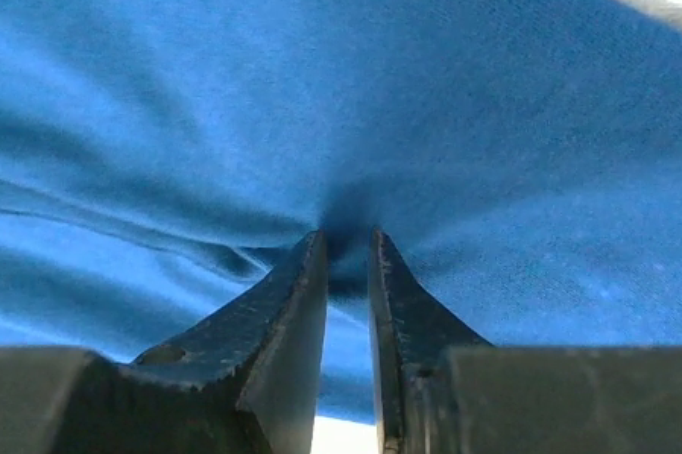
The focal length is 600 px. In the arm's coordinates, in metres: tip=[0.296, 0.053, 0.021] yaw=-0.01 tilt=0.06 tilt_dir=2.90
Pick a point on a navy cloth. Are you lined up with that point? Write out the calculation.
Navy cloth: pixel (175, 44)
Where the gripper would land: (347, 235)
Gap right in the picture ≈ -0.033 m
Gap up in the picture ≈ 0.055 m
Picture right, in the arm's axes = (cos(yaw), sin(yaw)) = (cos(-0.01), sin(-0.01)) = (1.000, -0.010)
Picture up, in the arm's axes = (-sin(yaw), cos(yaw)) = (0.010, 1.000)
Move = gap right × picture right + gap up × picture up = -0.033 × (1.000, -0.010) + 0.055 × (0.010, 1.000) = (-0.032, 0.055) m
Goal = tip + move = (0.296, 0.053) + (-0.032, 0.055) = (0.264, 0.108) m
Distance to move = √((-0.032)² + 0.055²) = 0.064 m
Lined up (within 0.02 m)? 0.064 ≥ 0.02, so no
